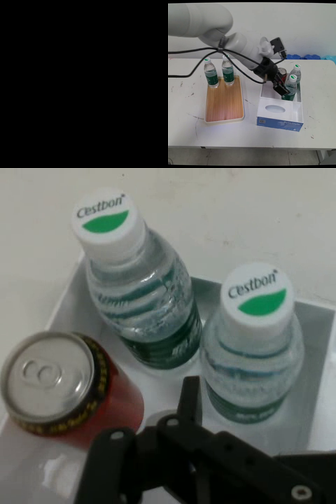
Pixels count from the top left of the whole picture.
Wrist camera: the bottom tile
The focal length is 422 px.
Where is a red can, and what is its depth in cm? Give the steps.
Position in the image: (60, 386)
Edges: (59, 438), (89, 338)
Size in the image = sqrt((89 - 59)**2 + (438 - 338)**2) = 104 px
True size ~ 5.9 cm
Depth = focal length * true size / size in the image = 422 * 5.9 / 104 = 23.9 cm
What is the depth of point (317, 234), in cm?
39.8
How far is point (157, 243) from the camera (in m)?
0.219
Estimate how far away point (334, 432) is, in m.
0.328
